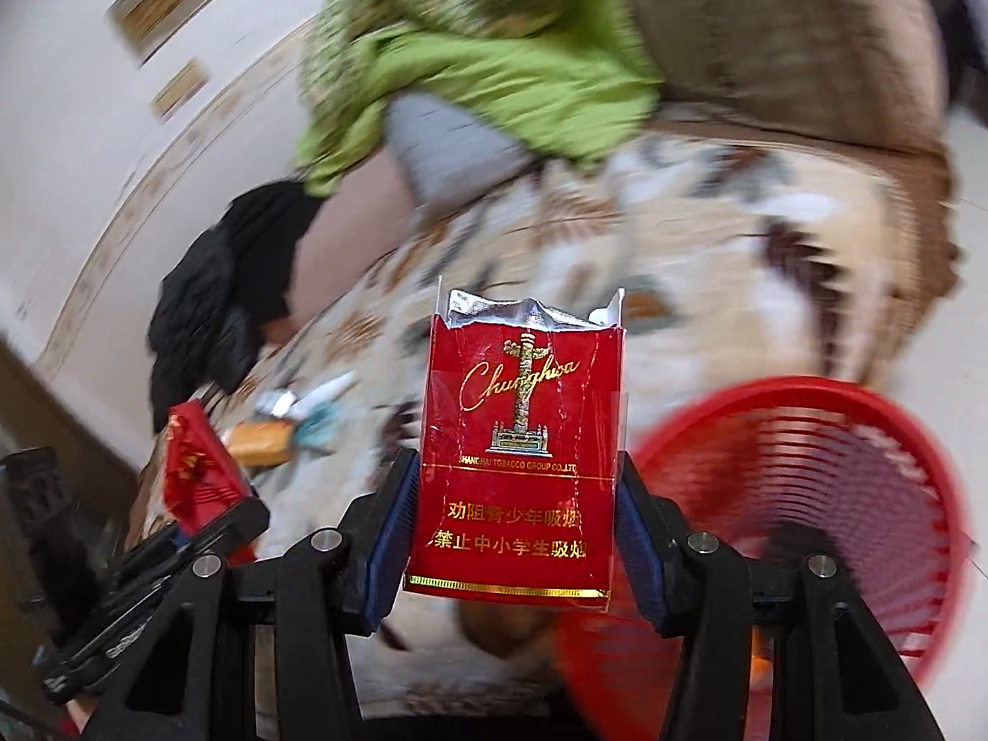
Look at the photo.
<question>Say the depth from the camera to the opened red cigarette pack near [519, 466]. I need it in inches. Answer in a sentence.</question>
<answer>The distance between the lens and the opened red cigarette pack near [519, 466] is 4.1 inches.</answer>
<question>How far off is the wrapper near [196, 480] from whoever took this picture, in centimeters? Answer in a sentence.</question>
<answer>Along the camera's viewing axis, the wrapper near [196, 480] is 15.3 centimeters out.</answer>
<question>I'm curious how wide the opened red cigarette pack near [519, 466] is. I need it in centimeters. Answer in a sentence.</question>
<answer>Edge to edge, the opened red cigarette pack near [519, 466] spans 5.0 centimeters.</answer>
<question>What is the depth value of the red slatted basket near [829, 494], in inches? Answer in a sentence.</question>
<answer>Along the camera's viewing axis, the red slatted basket near [829, 494] is 7.4 inches out.</answer>
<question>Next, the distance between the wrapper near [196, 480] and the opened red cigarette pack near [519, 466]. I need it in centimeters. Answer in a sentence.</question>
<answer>The wrapper near [196, 480] and the opened red cigarette pack near [519, 466] are 16.4 centimeters apart.</answer>
